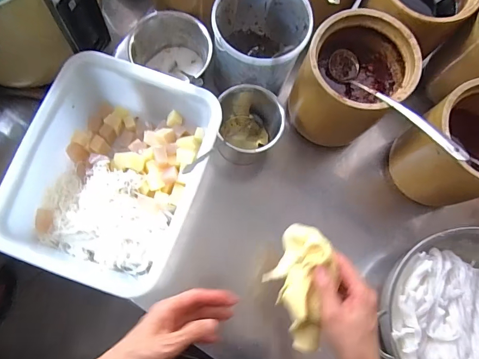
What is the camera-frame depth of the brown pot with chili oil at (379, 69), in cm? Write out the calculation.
Opposite edges: (290, 122), (406, 27)
True span across the view ≈ 24.7 cm
Span in the image = sqrt((406 - 290)^2 + (122 - 27)^2) = 150 px
Focal length ≈ 350 px
Distance = focal length * true span / span in the image = 350 * 24.7 / 150 = 57.6 cm
